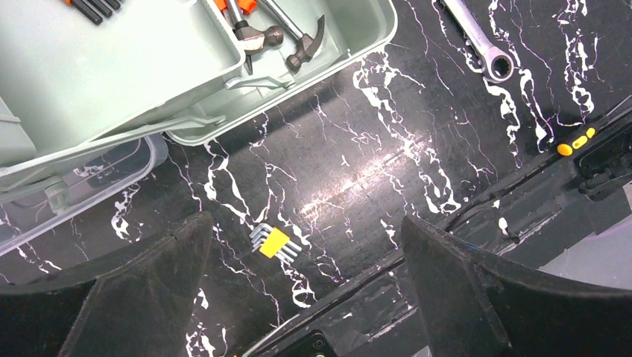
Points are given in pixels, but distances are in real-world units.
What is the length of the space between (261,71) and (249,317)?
0.29 metres

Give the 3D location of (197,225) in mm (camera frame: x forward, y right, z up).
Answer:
(132, -46, -18)

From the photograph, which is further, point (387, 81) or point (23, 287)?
point (387, 81)

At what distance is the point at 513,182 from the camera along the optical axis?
0.42 meters

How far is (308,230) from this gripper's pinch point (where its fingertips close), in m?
0.24

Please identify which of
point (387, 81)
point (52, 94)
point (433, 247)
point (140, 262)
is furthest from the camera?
point (387, 81)

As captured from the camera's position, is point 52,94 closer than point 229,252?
Yes

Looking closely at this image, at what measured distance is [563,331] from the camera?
0.06 metres

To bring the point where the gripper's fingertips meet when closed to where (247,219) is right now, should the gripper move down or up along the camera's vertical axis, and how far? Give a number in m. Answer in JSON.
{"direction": "down", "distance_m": 0.026}

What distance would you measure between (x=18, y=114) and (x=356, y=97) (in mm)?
308

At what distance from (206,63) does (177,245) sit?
0.528 feet

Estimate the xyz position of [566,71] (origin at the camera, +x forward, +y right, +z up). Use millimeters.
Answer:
(420, 339, 145)

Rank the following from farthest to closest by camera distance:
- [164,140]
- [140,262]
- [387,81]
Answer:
[387,81], [164,140], [140,262]

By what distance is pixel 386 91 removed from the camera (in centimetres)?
38.7

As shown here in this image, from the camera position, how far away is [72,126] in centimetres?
22.5

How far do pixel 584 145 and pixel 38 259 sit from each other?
69.0 cm

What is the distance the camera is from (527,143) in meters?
0.42

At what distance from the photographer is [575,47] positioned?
0.42 metres

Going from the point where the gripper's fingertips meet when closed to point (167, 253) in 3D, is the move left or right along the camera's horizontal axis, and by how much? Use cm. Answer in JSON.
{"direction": "left", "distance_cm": 4.4}

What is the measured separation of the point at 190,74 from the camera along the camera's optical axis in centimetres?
23.0

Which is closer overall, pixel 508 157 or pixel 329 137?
pixel 329 137

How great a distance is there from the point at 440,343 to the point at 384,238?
30.4cm

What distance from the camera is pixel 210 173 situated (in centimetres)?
36.6

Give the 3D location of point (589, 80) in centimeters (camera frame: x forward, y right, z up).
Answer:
(42.6, 37.3, 13.5)

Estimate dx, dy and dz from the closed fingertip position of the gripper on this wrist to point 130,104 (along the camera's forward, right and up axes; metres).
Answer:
(0.079, -0.127, 0.073)

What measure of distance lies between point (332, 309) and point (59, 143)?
33.1 cm

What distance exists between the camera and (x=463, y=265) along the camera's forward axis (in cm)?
9.0
